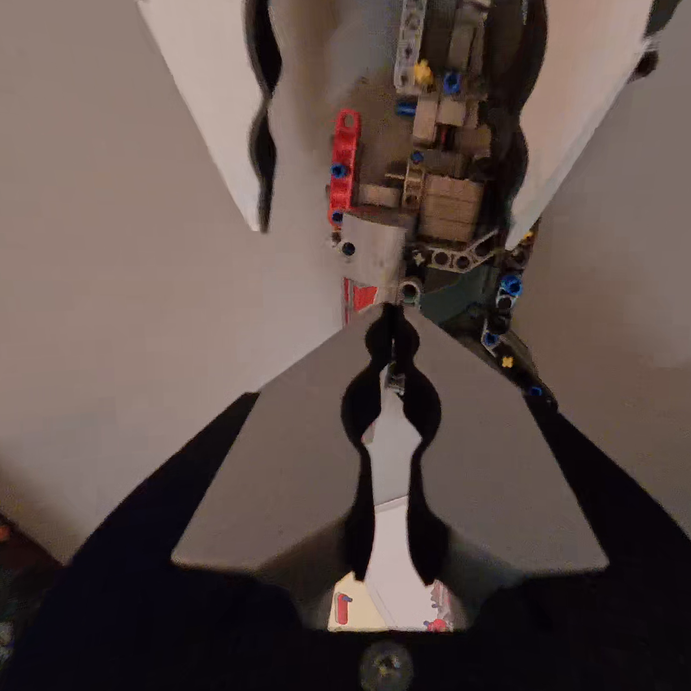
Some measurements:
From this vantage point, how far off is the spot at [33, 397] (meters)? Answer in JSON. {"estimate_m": 0.248}
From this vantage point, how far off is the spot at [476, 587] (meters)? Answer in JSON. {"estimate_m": 0.066}
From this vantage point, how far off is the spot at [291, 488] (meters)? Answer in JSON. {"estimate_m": 0.076}
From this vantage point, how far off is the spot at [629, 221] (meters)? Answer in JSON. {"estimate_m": 0.190}
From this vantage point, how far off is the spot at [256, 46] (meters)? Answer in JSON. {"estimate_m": 0.097}
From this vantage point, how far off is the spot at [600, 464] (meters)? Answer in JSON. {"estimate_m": 0.076}
